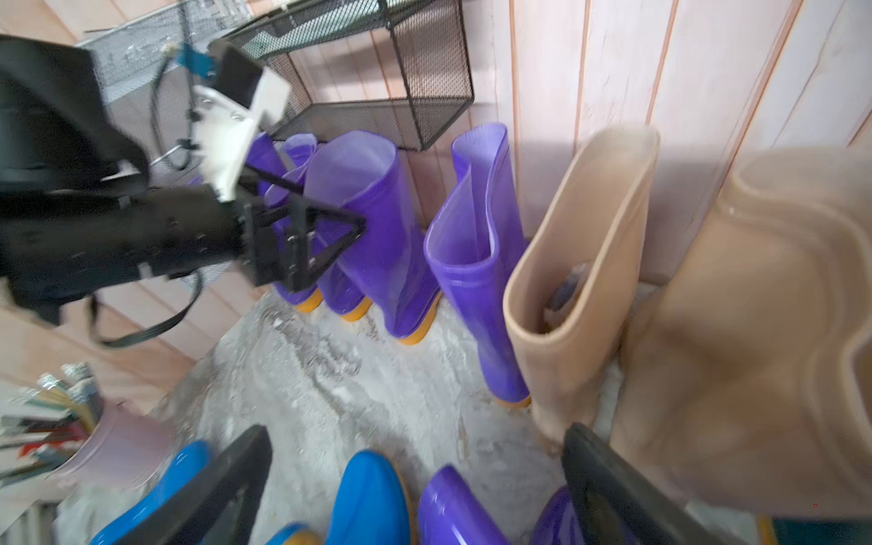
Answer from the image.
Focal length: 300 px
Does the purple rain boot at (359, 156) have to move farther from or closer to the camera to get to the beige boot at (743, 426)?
closer
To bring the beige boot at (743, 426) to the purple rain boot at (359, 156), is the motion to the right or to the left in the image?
left
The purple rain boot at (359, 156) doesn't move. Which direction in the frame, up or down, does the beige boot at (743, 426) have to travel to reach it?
up
